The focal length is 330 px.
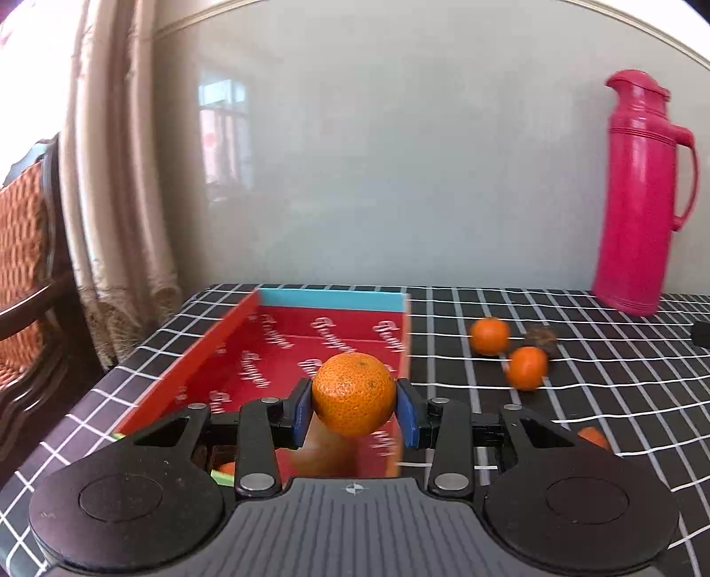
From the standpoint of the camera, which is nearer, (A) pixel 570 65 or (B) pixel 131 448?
(B) pixel 131 448

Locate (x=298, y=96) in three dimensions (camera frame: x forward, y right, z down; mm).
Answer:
(456, -93, -342)

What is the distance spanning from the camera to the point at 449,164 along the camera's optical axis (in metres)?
0.468

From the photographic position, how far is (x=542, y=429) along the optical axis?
0.080m

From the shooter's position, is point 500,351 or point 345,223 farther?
point 345,223

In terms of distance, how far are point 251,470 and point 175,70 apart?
2.317 ft

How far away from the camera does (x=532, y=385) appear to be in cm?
26.2

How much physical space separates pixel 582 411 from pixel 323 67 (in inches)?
22.66

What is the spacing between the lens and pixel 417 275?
54.5 centimetres

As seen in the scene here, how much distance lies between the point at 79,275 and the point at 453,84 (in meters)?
0.715

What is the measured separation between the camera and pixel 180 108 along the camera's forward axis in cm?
48.2

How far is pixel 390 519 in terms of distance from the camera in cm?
5.0

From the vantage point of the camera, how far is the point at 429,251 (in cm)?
52.7

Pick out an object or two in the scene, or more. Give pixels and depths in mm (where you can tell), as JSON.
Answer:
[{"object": "tall pink thermos jug", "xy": [639, 195]}, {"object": "chair", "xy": [27, 275]}, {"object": "dark brown fruit", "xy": [542, 338], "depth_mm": 312}, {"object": "red open box", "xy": [284, 342], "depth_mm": 369}, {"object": "orange tangerine", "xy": [354, 393], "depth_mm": 120}]

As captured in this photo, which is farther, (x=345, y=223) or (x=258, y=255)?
(x=258, y=255)

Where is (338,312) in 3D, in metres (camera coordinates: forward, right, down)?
(0.361, -0.019, 0.006)

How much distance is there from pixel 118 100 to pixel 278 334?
0.523 meters

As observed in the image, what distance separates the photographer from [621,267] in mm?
391
